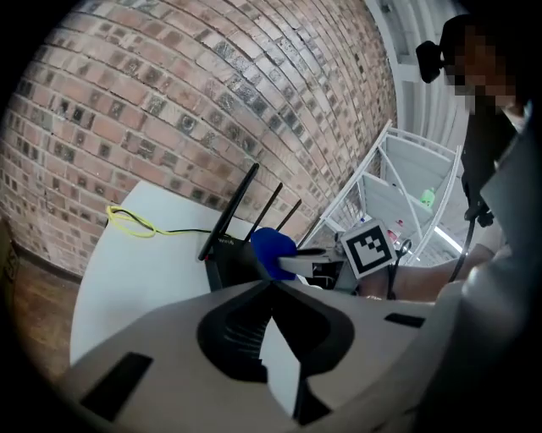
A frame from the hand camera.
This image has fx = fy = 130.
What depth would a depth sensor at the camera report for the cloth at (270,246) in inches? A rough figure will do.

Roughly 10 inches.

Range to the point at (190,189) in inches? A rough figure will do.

Roughly 16 inches.

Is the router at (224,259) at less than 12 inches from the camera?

Yep.

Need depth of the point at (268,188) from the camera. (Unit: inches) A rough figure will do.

Roughly 22 inches.

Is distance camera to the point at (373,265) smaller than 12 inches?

Yep.

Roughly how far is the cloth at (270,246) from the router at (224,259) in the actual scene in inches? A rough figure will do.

Roughly 4 inches.

